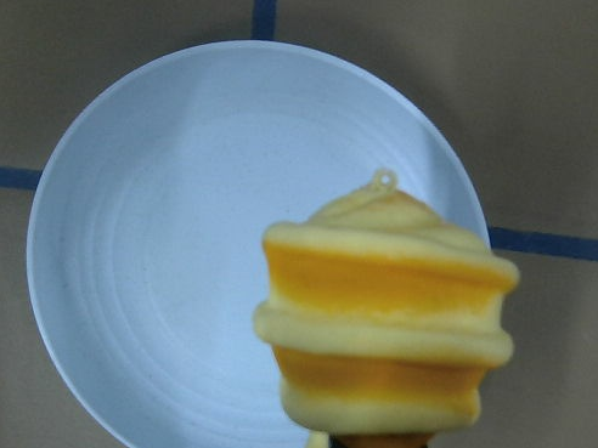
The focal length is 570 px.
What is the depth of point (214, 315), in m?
0.271
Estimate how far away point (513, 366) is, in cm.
27.0
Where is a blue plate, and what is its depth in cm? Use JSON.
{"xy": [170, 293], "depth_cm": 27.0}
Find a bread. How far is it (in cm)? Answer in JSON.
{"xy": [383, 315], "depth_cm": 13.1}
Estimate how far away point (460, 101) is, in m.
0.247
